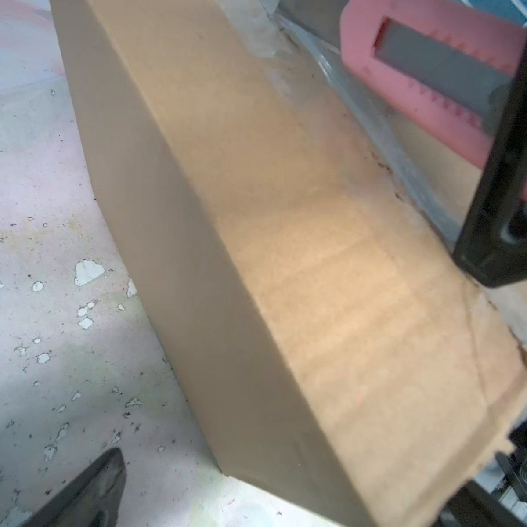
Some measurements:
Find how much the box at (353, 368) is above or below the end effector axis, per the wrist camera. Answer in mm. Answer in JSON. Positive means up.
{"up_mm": 45}

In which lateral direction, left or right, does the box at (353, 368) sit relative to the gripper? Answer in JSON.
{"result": "right"}

